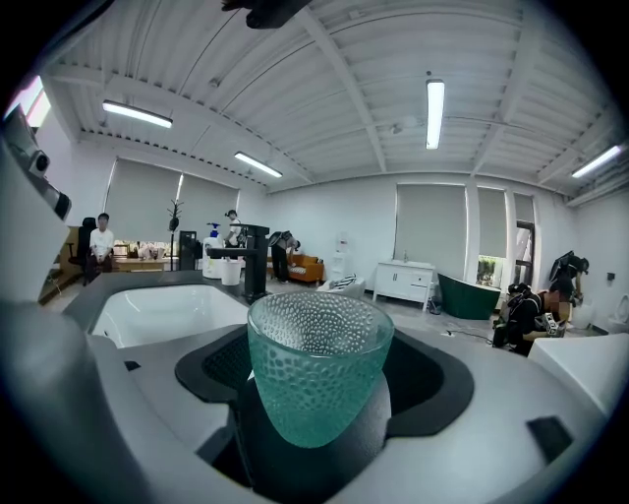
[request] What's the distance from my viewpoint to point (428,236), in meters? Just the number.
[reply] 2.64
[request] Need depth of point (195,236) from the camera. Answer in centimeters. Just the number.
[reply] 284
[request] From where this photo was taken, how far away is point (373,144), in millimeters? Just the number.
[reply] 2040
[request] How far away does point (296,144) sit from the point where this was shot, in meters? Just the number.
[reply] 2.47
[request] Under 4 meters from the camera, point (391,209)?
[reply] yep
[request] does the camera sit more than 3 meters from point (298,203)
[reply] yep
